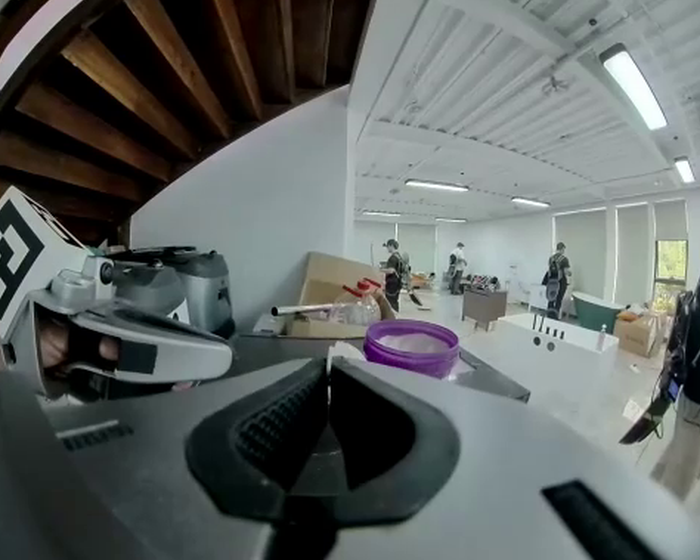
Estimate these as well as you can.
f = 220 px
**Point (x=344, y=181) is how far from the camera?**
161 cm.

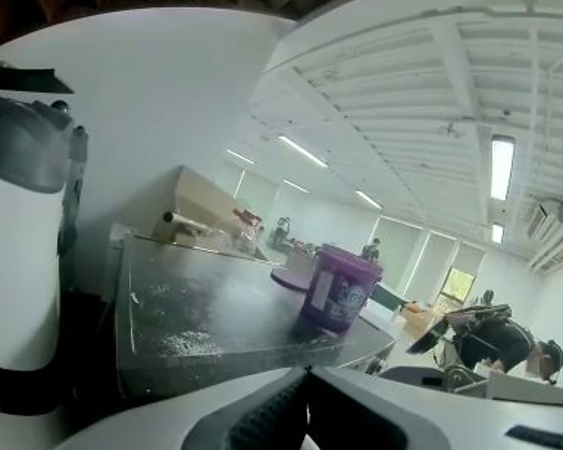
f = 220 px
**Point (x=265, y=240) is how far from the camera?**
565 cm.

